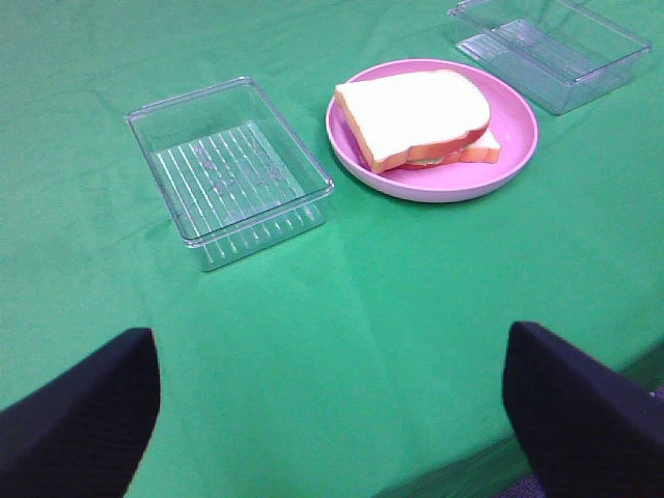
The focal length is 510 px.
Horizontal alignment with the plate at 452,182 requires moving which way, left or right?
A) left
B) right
B
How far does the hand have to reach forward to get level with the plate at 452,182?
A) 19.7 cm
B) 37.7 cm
B
